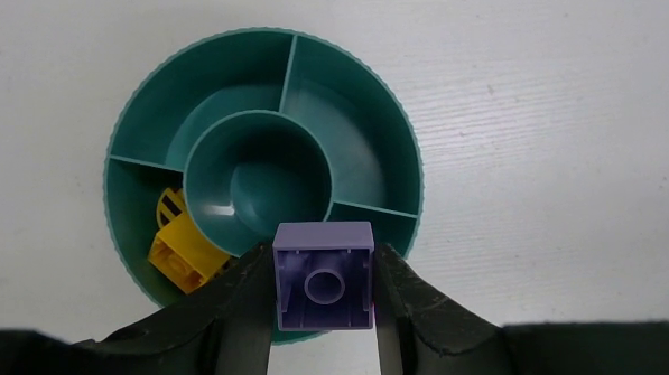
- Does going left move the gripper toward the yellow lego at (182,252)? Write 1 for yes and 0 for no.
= 1
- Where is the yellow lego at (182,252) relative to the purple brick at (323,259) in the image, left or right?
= left
